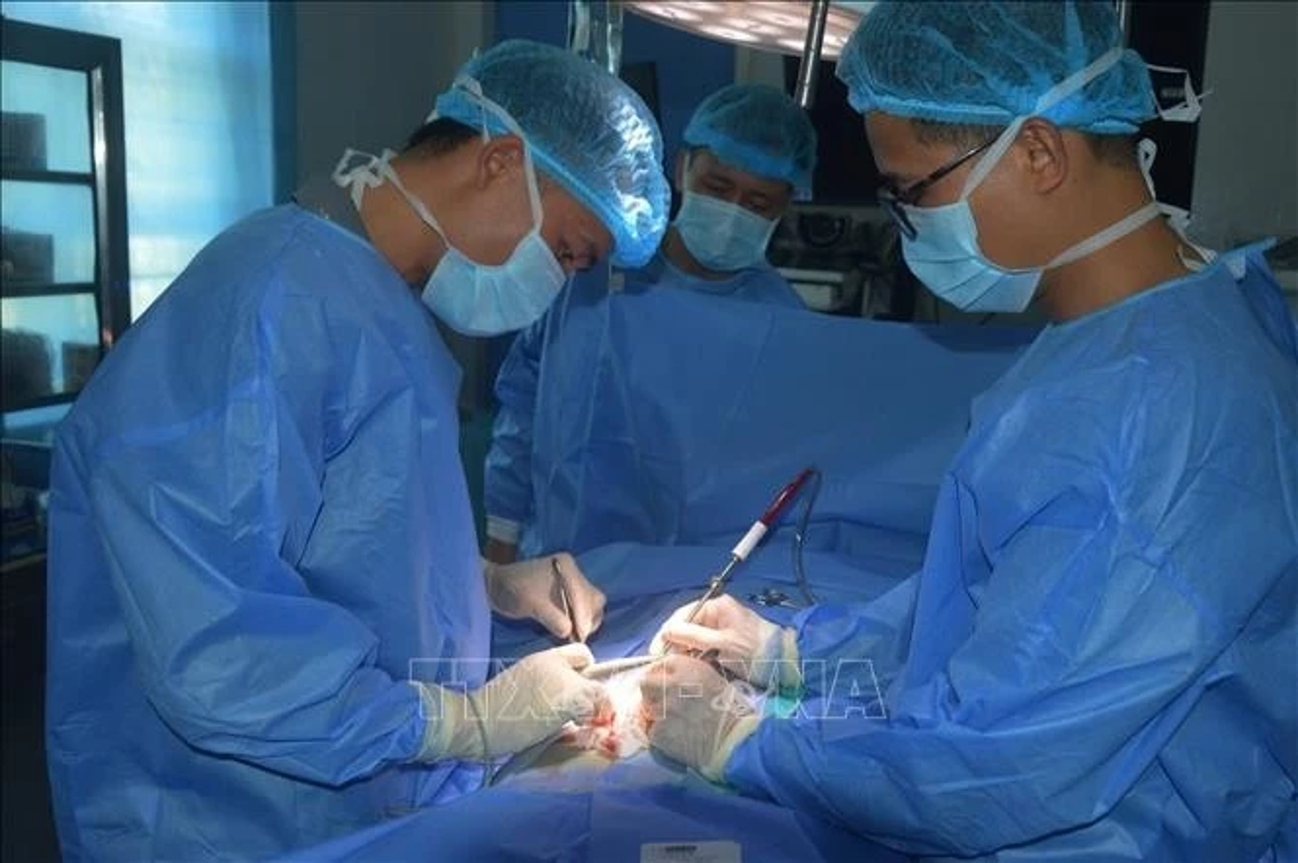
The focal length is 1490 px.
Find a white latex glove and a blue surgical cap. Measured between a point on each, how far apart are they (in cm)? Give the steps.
White latex glove: pixel (512, 707), depth ~ 149.9 cm
Blue surgical cap: pixel (574, 135), depth ~ 154.7 cm
Offset across the image ~ 58.6 cm
Depth offset = 154.7 - 149.9 = 4.8 cm
Distance = sqrt(offset across the image**2 + depth offset**2) = sqrt(58.6**2 + 4.8**2) = 58.8 cm
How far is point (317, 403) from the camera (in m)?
1.393
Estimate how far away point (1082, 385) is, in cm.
130.7
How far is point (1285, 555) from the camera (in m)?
1.245
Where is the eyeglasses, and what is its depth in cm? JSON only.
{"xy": [918, 190], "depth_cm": 144.9}
